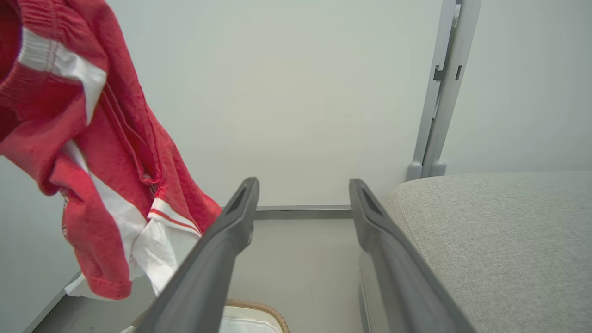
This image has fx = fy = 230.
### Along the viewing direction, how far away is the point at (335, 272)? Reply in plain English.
I'd estimate 621 mm.

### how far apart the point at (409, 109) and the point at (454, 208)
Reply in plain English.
That's roughly 350 mm.

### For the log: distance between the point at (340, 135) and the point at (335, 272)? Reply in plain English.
roughly 377 mm

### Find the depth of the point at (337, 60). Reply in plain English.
I'd estimate 544 mm.

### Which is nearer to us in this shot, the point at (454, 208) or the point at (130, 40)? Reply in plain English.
The closer one is the point at (454, 208).

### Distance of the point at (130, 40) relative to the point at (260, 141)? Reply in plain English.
It's about 404 mm.

